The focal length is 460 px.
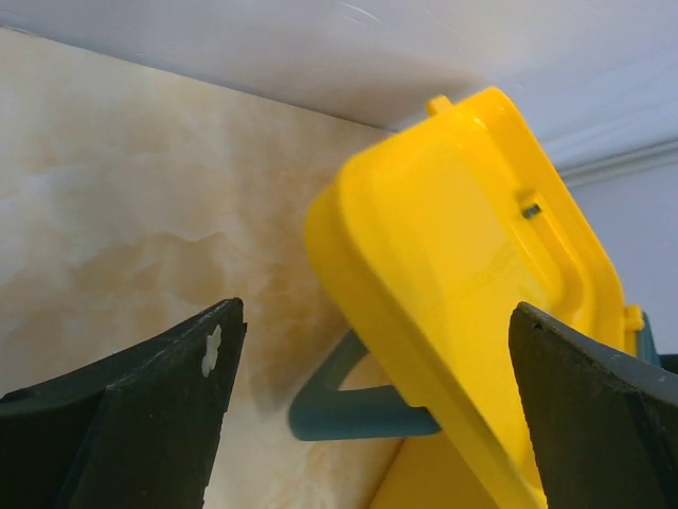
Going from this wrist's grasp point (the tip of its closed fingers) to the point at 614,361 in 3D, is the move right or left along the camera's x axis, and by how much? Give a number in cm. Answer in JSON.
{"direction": "right", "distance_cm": 4.6}

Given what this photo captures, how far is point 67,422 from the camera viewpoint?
0.222 ft

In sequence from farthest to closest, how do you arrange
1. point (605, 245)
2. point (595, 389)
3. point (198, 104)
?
point (605, 245)
point (198, 104)
point (595, 389)

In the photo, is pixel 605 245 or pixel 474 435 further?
pixel 605 245

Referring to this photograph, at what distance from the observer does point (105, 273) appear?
155 millimetres

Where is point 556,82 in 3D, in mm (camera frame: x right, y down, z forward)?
(147, -116, 298)

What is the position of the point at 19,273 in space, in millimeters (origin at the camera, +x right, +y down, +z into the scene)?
(-91, 5, 136)

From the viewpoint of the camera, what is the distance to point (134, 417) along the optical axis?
86mm

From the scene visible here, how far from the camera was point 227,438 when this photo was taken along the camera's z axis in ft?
0.585

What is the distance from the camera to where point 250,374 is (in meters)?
0.193

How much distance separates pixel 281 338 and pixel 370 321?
7.7 centimetres

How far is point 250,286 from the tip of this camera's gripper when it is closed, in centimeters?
7.2

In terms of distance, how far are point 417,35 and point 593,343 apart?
15.7cm

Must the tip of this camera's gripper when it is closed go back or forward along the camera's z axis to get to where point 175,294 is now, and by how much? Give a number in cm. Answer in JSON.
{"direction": "forward", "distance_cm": 2.4}

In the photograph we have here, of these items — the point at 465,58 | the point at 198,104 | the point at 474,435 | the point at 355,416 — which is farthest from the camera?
the point at 465,58

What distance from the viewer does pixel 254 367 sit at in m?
0.195

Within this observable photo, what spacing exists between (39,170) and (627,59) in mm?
326

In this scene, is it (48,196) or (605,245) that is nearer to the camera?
(48,196)

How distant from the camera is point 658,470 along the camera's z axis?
0.220ft

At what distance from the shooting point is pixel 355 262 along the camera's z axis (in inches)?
5.48

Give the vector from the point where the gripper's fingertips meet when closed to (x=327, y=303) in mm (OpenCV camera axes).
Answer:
(-16, 6, 90)

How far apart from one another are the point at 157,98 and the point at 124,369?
0.126m

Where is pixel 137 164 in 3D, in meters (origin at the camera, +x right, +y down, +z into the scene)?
(-0.072, -0.032, 0.170)

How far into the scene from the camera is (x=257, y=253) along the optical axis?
0.207 m

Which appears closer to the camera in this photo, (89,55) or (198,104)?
(89,55)

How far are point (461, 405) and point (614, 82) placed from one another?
30.1 centimetres

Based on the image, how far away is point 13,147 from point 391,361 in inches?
5.13
